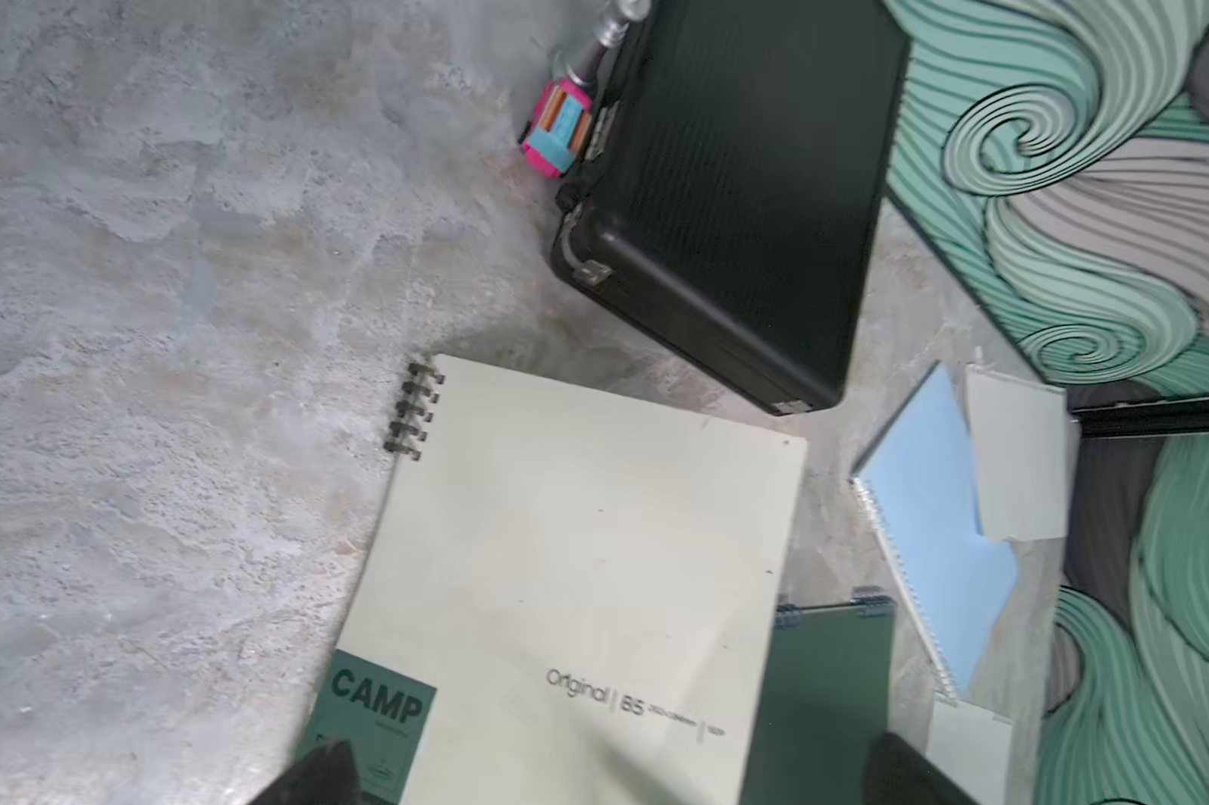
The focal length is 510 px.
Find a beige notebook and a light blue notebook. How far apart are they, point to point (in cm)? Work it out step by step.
Beige notebook: pixel (538, 693), depth ~ 21.3 cm
Light blue notebook: pixel (913, 481), depth ~ 48.2 cm
Gap in the image plane ~ 32.6 cm
Depth gap = 48.2 - 21.3 = 26.9 cm
Distance = sqrt(gap in the image plane**2 + depth gap**2) = sqrt(32.6**2 + 26.9**2) = 42.3 cm
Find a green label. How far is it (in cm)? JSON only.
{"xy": [372, 706], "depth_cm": 22.6}
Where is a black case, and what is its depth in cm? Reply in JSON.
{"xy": [720, 194], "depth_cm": 29.2}
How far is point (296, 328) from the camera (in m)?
0.239
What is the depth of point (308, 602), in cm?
23.7
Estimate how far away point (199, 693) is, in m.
0.217
